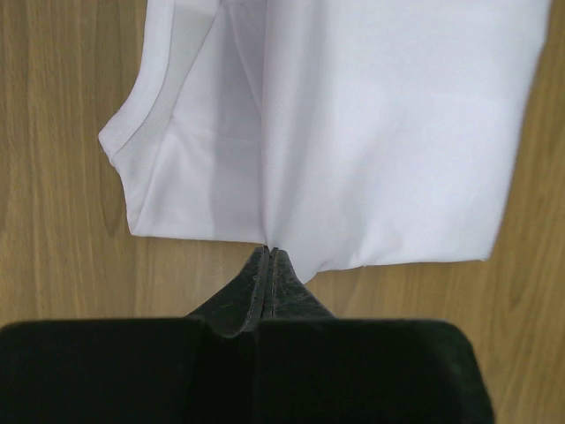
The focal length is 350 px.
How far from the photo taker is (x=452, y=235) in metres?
0.21

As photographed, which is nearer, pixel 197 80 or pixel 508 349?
pixel 197 80

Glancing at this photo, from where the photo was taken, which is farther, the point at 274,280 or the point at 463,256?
the point at 463,256

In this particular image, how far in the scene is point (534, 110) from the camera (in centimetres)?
22.7

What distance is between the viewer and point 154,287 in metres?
0.22

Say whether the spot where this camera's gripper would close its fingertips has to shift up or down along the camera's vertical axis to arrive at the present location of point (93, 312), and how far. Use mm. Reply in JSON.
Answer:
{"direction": "down", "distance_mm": 43}

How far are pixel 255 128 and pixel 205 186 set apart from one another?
45 mm

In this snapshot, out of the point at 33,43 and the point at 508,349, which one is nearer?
the point at 33,43

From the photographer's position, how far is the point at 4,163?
0.19 metres

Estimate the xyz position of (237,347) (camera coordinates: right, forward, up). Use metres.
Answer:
(-0.006, 0.044, -0.017)

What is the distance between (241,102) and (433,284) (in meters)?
0.18

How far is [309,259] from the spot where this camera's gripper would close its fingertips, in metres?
0.04

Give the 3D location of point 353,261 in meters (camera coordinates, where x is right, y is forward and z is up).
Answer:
(0.039, 0.198, -0.026)

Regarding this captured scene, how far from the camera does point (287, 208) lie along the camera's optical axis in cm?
16.1

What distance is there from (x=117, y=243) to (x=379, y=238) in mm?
156

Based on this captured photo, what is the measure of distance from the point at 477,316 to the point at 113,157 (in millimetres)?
270

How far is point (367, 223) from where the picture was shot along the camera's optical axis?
0.20m

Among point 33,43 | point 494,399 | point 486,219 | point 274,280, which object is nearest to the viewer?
point 274,280

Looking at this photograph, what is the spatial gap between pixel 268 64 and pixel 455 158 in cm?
12.0

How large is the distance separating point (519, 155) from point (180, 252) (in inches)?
9.22

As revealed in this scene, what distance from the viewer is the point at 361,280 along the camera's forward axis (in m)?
0.24

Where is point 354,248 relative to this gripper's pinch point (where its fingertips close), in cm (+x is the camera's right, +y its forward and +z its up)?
(4.5, 4.6, -0.2)

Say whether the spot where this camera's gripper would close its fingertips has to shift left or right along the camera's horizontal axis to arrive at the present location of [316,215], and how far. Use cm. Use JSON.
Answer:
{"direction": "right", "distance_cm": 2.2}

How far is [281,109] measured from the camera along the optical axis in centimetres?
14.2

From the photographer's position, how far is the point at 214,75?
0.19m

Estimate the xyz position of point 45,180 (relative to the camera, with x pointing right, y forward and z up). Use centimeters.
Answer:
(-13.6, 19.4, 2.1)

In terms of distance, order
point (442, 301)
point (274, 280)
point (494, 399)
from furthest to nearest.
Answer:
point (494, 399), point (442, 301), point (274, 280)
